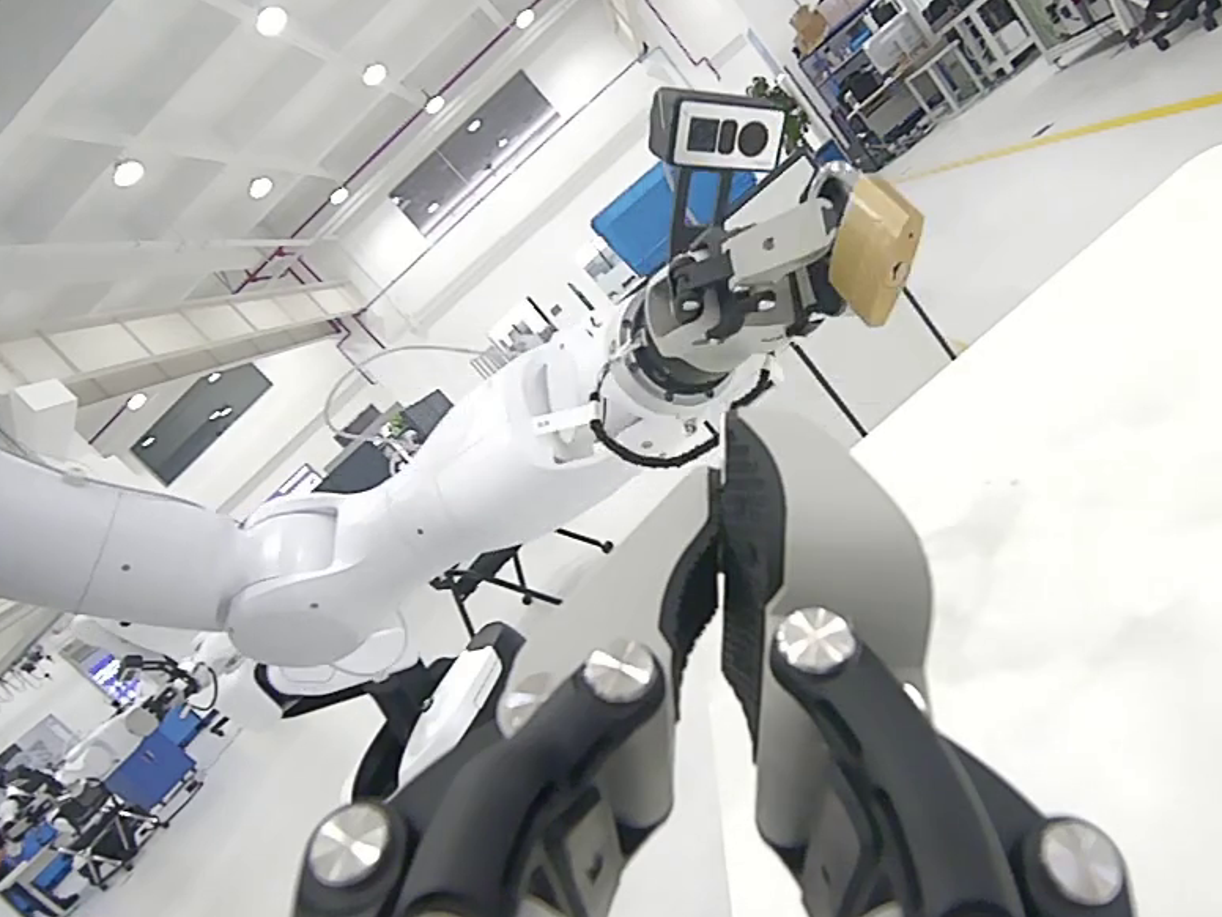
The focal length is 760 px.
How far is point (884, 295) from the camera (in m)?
0.284
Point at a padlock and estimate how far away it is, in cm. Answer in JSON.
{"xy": [873, 246], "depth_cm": 27.6}
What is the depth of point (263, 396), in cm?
562.9
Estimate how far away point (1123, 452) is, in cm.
41.0
